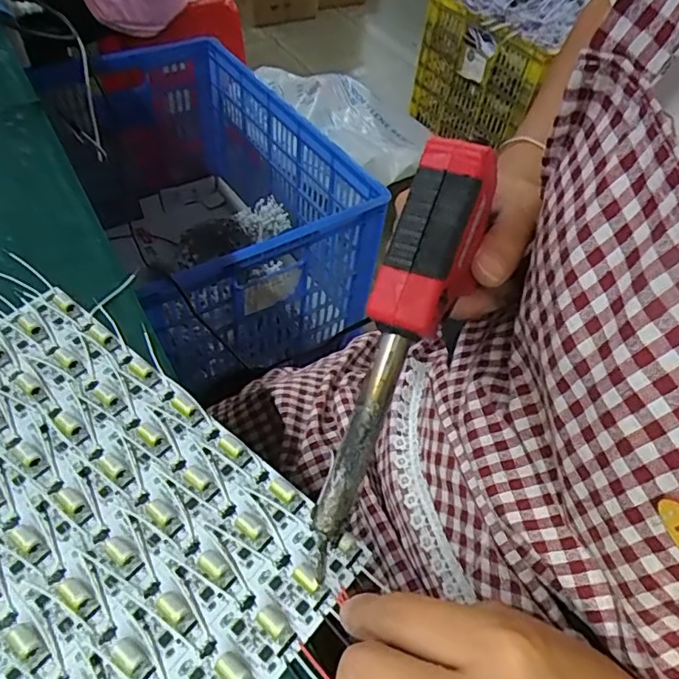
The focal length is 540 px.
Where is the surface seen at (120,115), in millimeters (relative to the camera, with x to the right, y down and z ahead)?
(-439, -448, 1088)

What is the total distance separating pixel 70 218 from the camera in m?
0.37

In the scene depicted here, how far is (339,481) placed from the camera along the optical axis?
0.22 metres

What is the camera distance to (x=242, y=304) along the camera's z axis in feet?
2.87

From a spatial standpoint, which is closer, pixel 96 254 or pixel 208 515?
pixel 208 515

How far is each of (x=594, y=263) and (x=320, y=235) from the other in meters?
0.70

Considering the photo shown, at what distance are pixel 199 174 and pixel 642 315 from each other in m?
1.35

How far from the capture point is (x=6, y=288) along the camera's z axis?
32.7 centimetres

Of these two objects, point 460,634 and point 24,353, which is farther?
point 24,353

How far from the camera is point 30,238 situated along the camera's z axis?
35.5 centimetres

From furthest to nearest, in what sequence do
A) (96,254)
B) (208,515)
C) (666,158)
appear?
(96,254)
(208,515)
(666,158)

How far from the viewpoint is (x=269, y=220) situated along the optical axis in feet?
3.69

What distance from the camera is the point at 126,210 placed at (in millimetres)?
1307

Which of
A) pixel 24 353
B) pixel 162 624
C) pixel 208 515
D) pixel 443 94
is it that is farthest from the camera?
pixel 443 94

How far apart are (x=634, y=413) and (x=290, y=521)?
0.16 meters

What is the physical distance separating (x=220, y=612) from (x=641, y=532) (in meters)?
0.17

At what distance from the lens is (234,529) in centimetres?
25.3

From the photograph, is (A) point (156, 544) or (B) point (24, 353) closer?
(A) point (156, 544)

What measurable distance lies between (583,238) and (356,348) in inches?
10.50

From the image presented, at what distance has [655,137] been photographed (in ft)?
0.57

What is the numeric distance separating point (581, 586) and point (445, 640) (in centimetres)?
9.2

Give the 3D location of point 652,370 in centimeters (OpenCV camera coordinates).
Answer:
(9.9, 1.0, 17.3)

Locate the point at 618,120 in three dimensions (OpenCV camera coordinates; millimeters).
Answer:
(98, -77, 191)
